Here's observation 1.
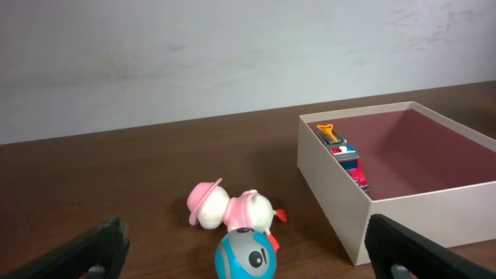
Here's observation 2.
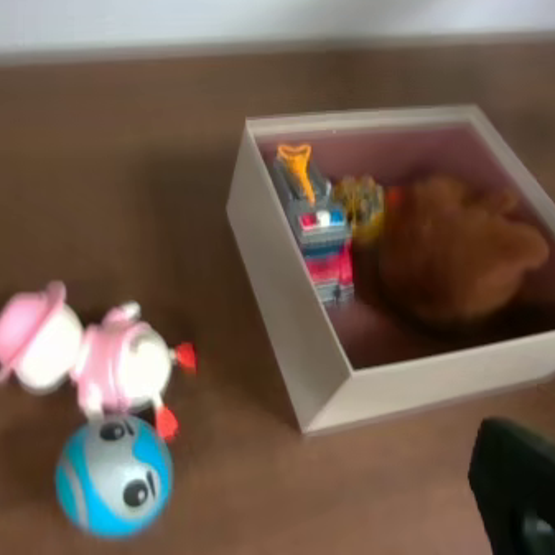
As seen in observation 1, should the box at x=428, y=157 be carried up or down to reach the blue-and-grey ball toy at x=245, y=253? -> down
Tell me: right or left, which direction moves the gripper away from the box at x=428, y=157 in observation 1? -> left
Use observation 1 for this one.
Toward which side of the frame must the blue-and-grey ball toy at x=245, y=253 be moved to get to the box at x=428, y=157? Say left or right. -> right
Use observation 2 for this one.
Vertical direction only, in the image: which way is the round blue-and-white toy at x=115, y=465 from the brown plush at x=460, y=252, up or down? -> down
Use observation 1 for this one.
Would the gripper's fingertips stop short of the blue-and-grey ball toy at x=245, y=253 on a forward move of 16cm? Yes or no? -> no
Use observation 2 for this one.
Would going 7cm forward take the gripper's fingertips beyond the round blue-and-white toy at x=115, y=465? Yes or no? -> no
